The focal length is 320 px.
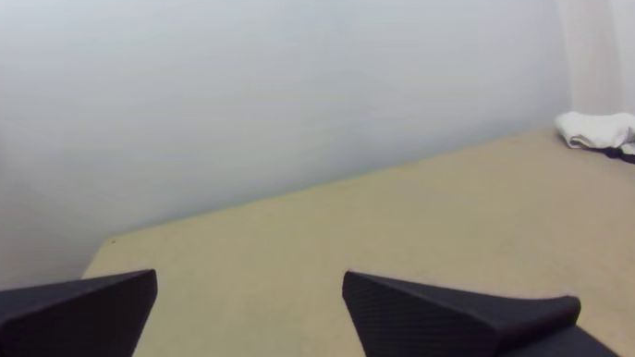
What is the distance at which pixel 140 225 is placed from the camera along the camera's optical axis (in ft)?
1.763

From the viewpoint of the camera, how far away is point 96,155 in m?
0.478

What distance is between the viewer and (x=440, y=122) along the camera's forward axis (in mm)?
698

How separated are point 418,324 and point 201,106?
533 millimetres

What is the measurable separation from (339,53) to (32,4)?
608 mm

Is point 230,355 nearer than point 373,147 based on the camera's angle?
Yes

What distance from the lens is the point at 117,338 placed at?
0.066m

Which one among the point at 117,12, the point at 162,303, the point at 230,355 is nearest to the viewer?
the point at 230,355

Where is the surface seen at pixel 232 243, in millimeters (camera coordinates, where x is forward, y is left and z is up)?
(379, 104, -81)

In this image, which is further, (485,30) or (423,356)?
(485,30)

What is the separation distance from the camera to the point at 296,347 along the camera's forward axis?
0.717 ft

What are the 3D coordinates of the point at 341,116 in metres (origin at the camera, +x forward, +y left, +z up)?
(0.613, -0.049, 0.120)

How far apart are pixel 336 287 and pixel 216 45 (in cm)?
43.9

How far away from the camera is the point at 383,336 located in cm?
8.4

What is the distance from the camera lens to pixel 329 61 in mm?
577

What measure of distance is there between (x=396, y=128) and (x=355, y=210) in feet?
1.000

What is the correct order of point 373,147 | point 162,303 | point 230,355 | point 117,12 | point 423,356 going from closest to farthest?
point 423,356
point 230,355
point 162,303
point 117,12
point 373,147

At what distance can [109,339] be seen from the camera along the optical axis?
62 millimetres

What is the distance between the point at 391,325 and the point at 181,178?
538 millimetres

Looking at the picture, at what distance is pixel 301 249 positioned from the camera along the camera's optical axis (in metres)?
0.352

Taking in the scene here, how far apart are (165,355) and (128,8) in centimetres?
54.1

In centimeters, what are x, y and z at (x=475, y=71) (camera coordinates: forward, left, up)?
(70.1, -40.7, 26.5)

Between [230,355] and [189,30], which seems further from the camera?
[189,30]
